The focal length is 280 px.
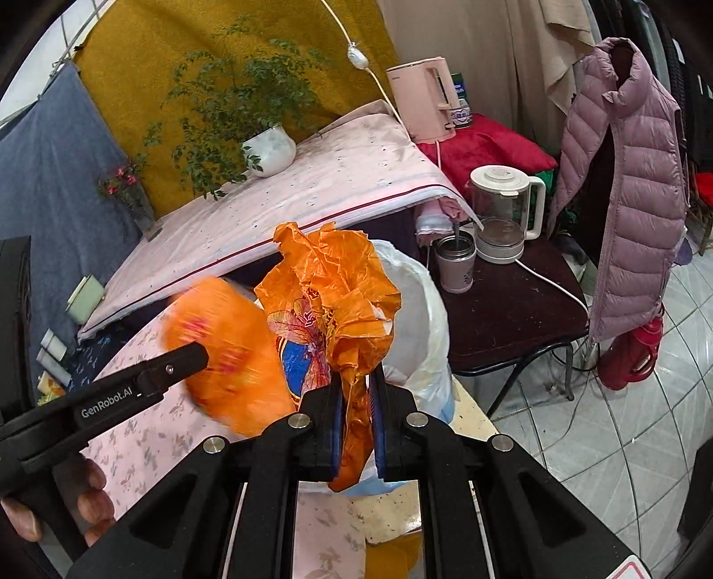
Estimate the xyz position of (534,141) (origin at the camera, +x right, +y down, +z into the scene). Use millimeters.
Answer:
(670, -603, 766)

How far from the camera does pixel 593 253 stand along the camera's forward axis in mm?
485

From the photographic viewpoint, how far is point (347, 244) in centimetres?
14.2

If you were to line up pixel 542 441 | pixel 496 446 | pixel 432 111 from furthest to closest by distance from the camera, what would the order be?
1. pixel 542 441
2. pixel 432 111
3. pixel 496 446

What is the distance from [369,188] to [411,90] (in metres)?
0.421

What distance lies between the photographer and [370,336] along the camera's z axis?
10.0 centimetres

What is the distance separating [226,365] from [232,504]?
12.7cm

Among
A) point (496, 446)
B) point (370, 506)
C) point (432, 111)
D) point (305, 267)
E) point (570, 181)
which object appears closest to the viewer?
point (496, 446)

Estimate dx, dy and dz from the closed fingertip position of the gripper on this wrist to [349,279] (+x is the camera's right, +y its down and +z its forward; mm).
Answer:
(-5, -46, 3)

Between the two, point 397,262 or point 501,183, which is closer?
point 397,262

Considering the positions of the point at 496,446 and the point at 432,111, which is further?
the point at 432,111

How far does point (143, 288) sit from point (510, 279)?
894mm

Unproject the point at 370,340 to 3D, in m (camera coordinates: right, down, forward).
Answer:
(0.005, 0.015, 0.100)

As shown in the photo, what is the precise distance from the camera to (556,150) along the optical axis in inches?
26.60

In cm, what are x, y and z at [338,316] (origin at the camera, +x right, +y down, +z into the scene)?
(-0.8, 0.7, 10.8)

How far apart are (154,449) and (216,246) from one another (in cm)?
38.8

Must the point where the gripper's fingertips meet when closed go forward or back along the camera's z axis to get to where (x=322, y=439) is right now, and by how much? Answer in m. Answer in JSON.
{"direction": "back", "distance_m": 0.056}

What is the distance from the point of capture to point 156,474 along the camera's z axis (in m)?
0.221

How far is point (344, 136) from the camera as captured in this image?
30.45 inches

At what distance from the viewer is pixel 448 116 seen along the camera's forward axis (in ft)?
2.029

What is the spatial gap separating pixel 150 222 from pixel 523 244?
4.717 feet

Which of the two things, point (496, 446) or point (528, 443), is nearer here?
point (496, 446)

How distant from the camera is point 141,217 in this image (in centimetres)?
94.0

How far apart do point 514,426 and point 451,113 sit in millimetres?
1004

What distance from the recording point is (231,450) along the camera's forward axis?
0.213 ft

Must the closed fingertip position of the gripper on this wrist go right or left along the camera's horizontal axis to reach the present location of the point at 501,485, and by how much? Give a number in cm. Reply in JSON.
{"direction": "right", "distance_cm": 3.4}

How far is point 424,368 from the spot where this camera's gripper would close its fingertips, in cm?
8.7
